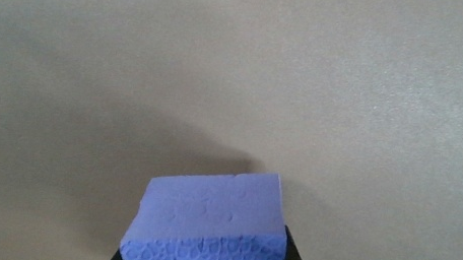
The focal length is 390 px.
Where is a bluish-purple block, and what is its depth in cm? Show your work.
Pixel: (204, 244)
Edge pixels: (123, 258), (283, 256)
Span in pixels = √((283 - 123)² + (258 - 256)²) = 160 px
True span ≈ 5.3 cm
Depth = focal length · true span / span in pixels = 390 · 5.3 / 160 = 12.9 cm
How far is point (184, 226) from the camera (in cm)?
13.6
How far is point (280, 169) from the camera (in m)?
0.202
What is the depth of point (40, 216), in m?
0.207
